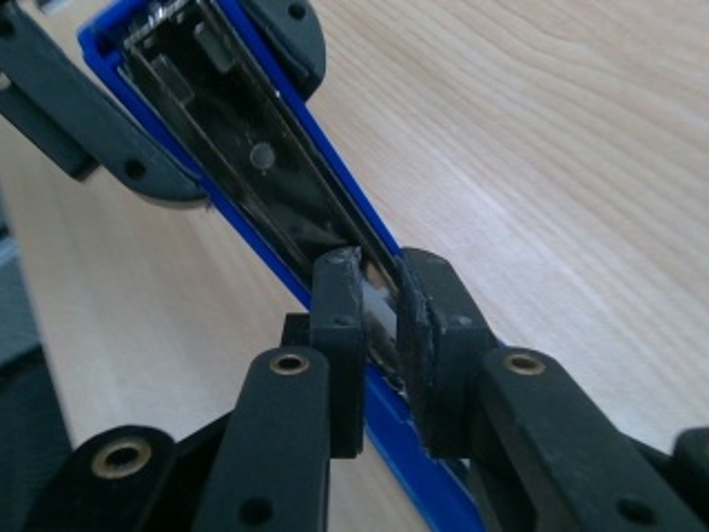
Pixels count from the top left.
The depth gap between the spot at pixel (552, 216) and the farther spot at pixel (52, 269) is 47 millimetres.
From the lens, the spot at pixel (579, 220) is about 171 millimetres away.
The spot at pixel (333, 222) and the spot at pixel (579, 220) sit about 115 millimetres from each other.
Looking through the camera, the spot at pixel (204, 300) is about 193 millimetres away.
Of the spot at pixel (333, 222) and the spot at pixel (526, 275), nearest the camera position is the spot at pixel (333, 222).
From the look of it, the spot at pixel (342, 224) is 92 millimetres from the camera.
